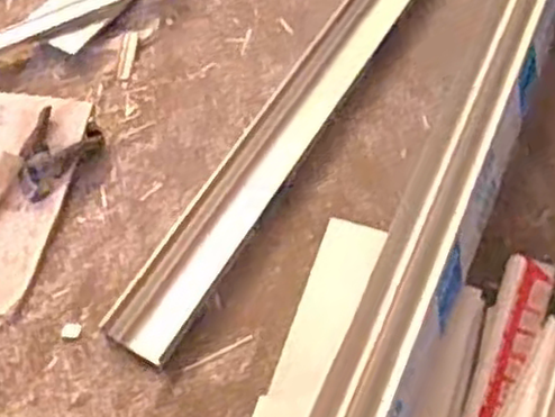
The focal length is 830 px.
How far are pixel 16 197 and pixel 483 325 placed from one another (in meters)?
0.512

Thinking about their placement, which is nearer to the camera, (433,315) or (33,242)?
(433,315)

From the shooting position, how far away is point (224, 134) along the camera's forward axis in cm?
95.3

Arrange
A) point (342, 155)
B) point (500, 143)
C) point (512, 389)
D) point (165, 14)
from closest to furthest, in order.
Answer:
1. point (512, 389)
2. point (500, 143)
3. point (342, 155)
4. point (165, 14)

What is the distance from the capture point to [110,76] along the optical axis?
1.026 metres

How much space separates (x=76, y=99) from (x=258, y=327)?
14.88 inches

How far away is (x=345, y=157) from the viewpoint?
93.9cm

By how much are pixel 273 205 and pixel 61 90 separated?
1.044 ft

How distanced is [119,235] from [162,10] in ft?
1.093

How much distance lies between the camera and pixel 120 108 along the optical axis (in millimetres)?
1000

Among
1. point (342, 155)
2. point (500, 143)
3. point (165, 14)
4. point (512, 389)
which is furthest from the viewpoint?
point (165, 14)

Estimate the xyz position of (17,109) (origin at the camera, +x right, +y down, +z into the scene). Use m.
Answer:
(-0.310, -0.118, 0.984)

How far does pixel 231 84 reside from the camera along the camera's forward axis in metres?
1.006

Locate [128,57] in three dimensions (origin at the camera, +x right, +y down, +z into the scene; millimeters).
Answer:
(-188, -190, 1045)

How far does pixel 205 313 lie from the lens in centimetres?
84.6

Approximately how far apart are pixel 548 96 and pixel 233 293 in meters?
0.429

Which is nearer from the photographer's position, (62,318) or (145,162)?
(62,318)

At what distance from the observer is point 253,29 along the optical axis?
105.1cm

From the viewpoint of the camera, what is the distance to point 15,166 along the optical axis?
0.929 metres

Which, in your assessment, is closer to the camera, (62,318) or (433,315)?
(433,315)

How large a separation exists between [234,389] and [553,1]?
1.765 feet

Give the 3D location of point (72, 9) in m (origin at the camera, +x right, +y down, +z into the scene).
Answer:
(-0.265, -0.257, 1.061)

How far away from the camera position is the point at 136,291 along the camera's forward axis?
86.0 centimetres
